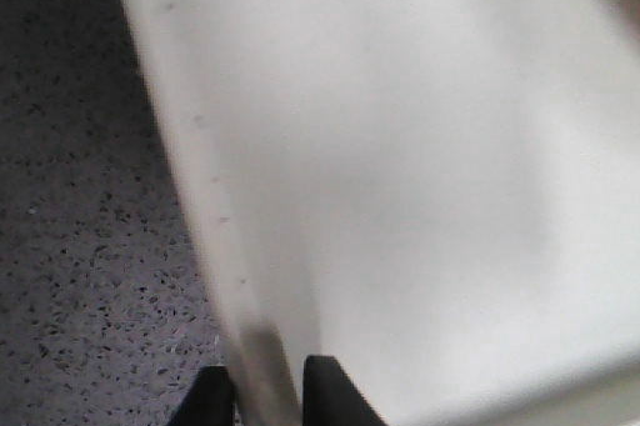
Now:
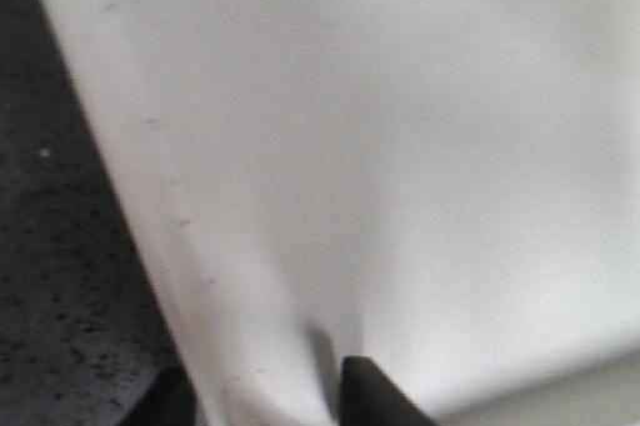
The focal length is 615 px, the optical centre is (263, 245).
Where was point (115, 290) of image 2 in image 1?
[72, 304]
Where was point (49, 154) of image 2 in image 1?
[35, 212]
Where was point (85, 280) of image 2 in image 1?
[52, 296]
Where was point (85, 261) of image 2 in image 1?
[53, 283]
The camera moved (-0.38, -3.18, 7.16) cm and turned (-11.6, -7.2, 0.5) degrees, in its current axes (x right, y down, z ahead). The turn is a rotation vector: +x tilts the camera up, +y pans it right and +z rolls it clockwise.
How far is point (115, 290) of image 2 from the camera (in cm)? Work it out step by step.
In image 1: (72, 304)
Lens distortion: small
Corrected for the turn = (72, 304) rotated by (11.6, 7.2, -0.5) degrees = (154, 180)
Parallax in y = 180 - 290 = -110 px
Pixels from centre = 180 - 245 = -65 px
Depth = (focal length * move down - pixels from centre * move ahead) / parallax = (615 * (-3.18) - (-65) * 7.16) / (-110) = (-1955.7 - (-465.4)) / (-110) = -1490.3 / (-110) = 13.5 cm
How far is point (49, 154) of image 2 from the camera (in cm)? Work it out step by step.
In image 1: (35, 212)
Lens distortion: small
Corrected for the turn = (35, 212) rotated by (11.6, 7.2, -0.5) degrees = (113, 89)
Parallax in y = 89 - 154 = -65 px
Pixels from centre = 89 - 245 = -156 px
Depth = (focal length * move down - pixels from centre * move ahead) / parallax = (615 * (-3.18) - (-156) * 7.16) / (-65) = (-1955.7 - (-1116.96)) / (-65) = -838.74 / (-65) = 12.9 cm
